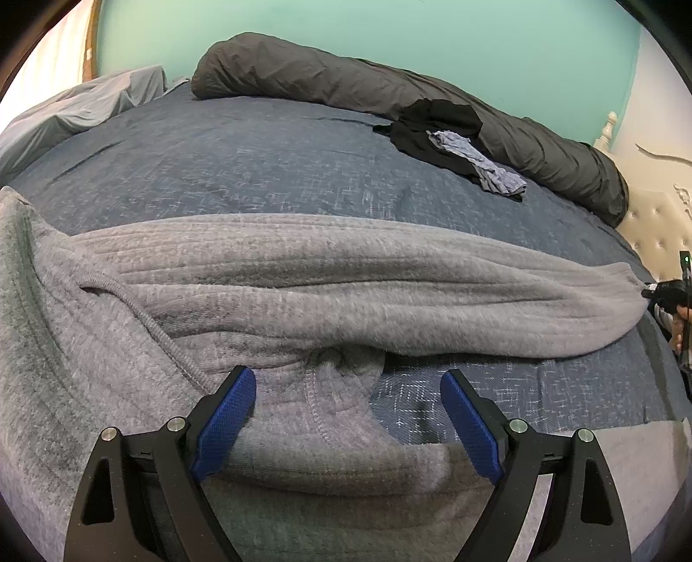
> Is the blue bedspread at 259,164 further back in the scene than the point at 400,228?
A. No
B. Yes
B
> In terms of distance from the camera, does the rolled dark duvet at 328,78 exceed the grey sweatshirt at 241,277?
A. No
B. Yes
B
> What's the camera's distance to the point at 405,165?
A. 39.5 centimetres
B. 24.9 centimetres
A
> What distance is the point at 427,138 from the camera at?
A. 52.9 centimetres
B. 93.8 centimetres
A
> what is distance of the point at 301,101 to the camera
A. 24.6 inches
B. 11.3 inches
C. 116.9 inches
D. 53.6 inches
A
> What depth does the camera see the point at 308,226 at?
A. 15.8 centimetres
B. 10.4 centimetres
A
